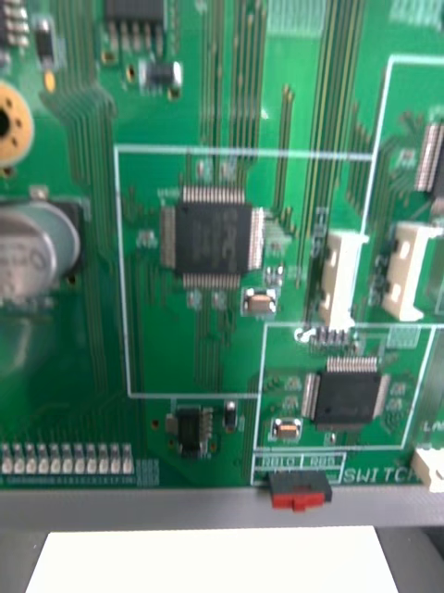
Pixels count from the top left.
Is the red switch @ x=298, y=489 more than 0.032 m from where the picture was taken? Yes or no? Yes
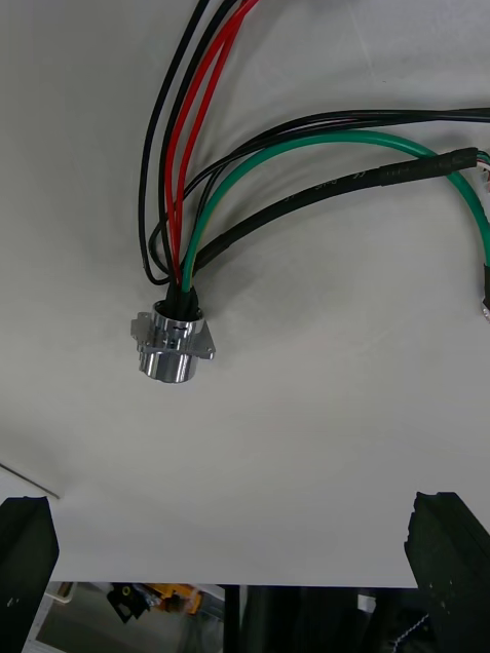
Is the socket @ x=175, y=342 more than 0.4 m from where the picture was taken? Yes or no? No
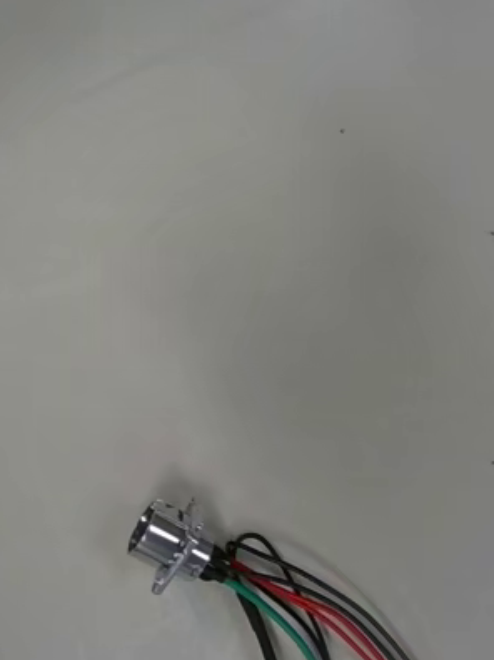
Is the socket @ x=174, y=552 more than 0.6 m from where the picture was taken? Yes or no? No
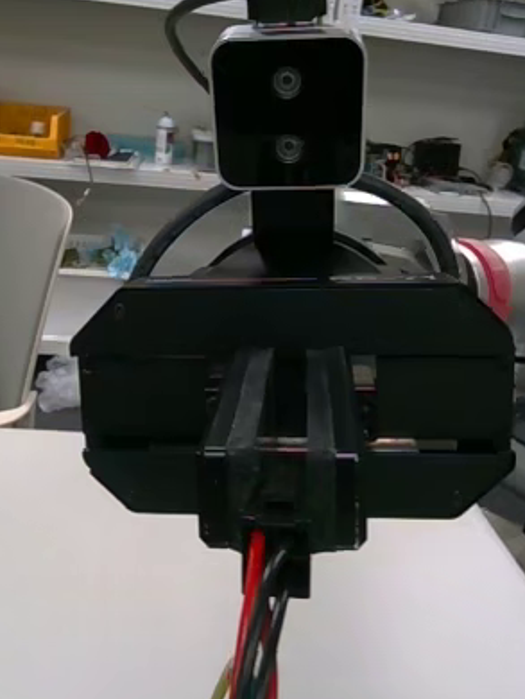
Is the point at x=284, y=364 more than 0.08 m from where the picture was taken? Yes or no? Yes
